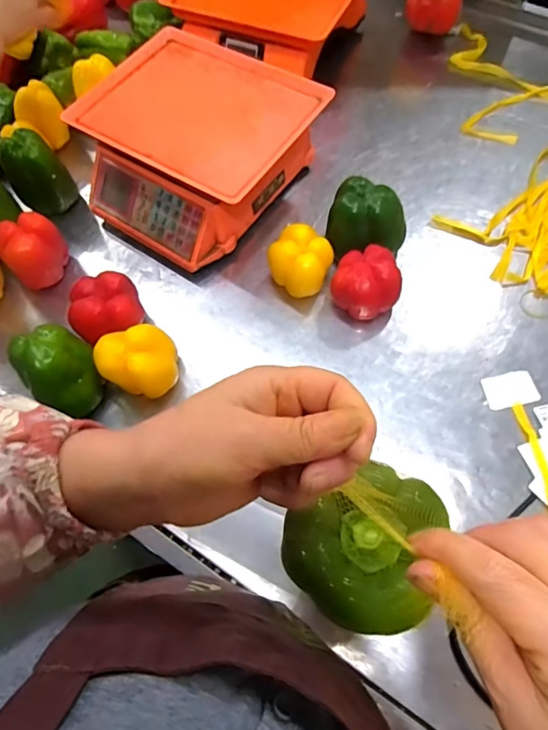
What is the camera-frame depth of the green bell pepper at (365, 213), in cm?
63.5
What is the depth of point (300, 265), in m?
0.588
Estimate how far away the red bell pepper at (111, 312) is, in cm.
59.4
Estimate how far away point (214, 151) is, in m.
0.616
